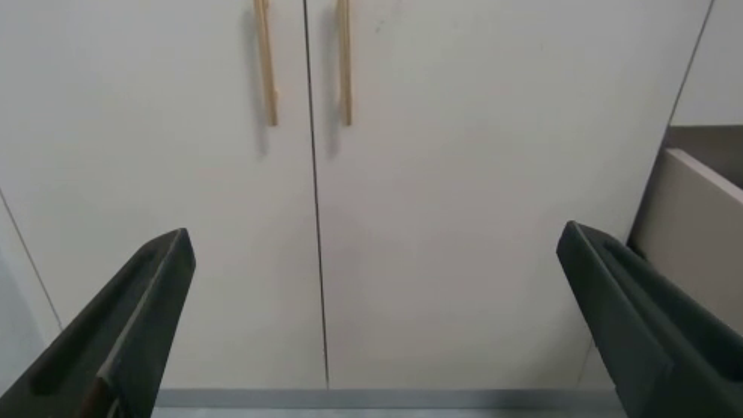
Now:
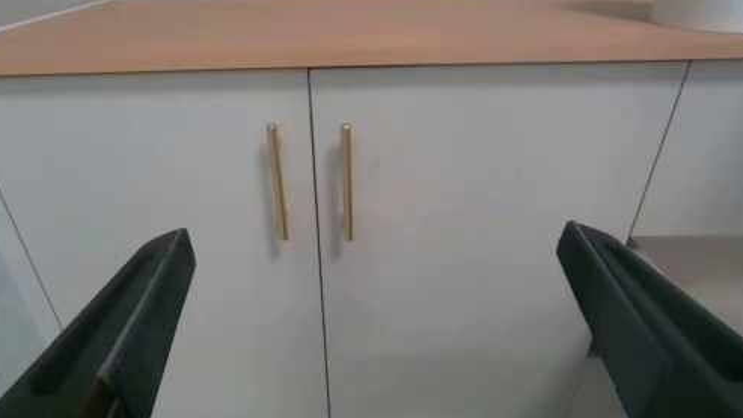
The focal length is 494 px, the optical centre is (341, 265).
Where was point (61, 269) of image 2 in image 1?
[22, 170]
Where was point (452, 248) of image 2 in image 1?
[465, 141]
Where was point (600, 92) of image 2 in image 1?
out of view
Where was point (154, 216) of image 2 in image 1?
[125, 101]
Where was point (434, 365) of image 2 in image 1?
[443, 292]
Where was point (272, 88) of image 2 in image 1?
out of view
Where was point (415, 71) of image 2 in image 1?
out of view
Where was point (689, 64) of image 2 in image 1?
out of view
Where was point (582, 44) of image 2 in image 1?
out of view
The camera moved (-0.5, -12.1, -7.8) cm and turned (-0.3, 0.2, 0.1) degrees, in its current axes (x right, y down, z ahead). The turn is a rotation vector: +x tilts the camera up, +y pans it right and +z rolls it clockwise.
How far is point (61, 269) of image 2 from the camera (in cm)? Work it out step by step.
Match in image 1: (22, 170)
Lens distortion: small
With the camera's turn undone = (22, 170) rotated by (0.3, -0.2, -0.1) degrees = (19, 168)
Parallax in y = 168 - 269 = -101 px
Pixels from centre = 168 - 265 = -97 px
Depth = (focal length * move down - pixels from centre * move ahead) / parallax = (494 * (-12.1) - (-97) * (-7.8)) / (-101) = (-5977.4 - 756.6) / (-101) = -6734 / (-101) = 66.7 cm
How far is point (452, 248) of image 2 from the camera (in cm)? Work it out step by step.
Match in image 1: (465, 141)
Lens distortion: small
With the camera's turn undone = (465, 141) rotated by (0.3, -0.2, -0.1) degrees = (463, 138)
Parallax in y = 138 - 248 = -110 px
Pixels from centre = 138 - 265 = -127 px
Depth = (focal length * move down - pixels from centre * move ahead) / parallax = (494 * (-12.1) - (-127) * (-7.8)) / (-110) = (-5977.4 - 990.6) / (-110) = -6968 / (-110) = 63.3 cm
